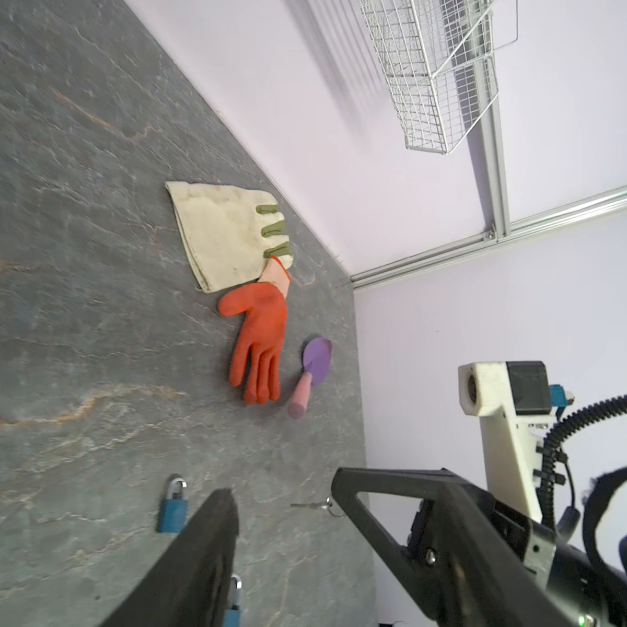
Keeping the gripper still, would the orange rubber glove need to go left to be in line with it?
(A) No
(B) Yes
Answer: (A) No
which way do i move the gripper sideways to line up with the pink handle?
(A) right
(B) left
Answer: (B) left
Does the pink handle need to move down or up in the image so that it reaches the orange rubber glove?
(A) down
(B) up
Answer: (B) up
